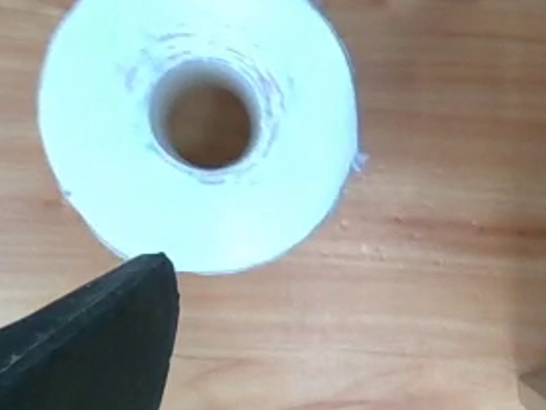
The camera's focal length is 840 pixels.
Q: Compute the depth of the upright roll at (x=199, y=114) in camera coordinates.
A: 32.2 cm.
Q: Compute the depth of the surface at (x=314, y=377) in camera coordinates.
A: 41.9 cm.
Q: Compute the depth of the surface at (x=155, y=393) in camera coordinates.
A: 14.5 cm.
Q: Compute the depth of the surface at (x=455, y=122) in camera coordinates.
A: 41.7 cm.
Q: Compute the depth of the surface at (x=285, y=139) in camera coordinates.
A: 29.8 cm.
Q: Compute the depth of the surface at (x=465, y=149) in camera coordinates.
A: 41.8 cm.
